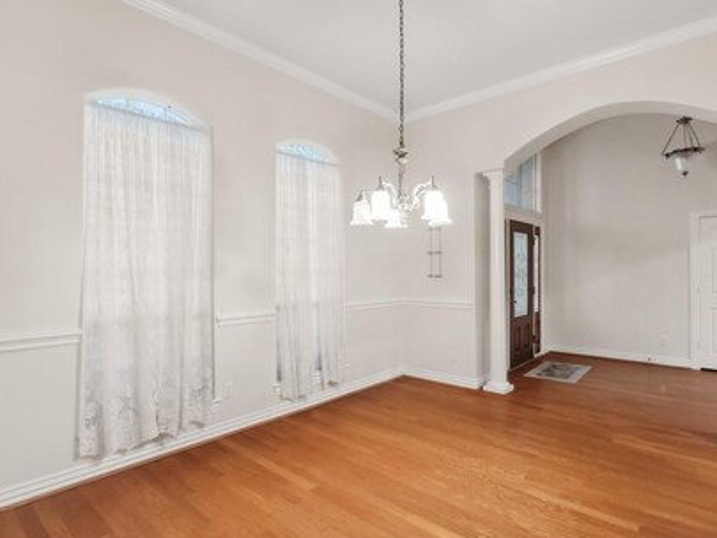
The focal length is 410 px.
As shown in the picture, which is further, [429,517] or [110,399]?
[110,399]

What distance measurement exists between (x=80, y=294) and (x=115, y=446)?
1.06m

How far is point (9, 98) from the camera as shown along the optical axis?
2534 millimetres

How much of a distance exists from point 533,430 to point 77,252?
370 centimetres

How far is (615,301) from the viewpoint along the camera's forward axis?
233 inches

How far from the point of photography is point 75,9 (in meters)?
2.78

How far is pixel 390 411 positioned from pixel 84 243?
2.89 meters

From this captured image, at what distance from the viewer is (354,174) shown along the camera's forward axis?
4675 mm

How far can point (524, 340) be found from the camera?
5.81m

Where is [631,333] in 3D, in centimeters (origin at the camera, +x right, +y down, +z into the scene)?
(402, 95, 578)

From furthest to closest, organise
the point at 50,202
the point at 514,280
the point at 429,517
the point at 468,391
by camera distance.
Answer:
the point at 514,280, the point at 468,391, the point at 50,202, the point at 429,517

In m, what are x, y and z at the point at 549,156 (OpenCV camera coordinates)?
(3.16, -1.84, 6.50)

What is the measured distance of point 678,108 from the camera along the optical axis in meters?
3.34

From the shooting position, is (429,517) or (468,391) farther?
(468,391)

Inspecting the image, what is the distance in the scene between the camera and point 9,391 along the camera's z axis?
254 centimetres

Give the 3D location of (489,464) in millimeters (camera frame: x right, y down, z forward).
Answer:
(939, 1382, 2845)

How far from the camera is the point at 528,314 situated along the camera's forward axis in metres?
5.88

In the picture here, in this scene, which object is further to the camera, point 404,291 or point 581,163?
point 581,163

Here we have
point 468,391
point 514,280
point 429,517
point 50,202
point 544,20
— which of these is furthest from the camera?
point 514,280

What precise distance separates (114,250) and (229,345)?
3.81 feet

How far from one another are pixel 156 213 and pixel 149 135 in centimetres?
57

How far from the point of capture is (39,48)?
8.66 ft

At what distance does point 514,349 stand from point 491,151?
2711 mm
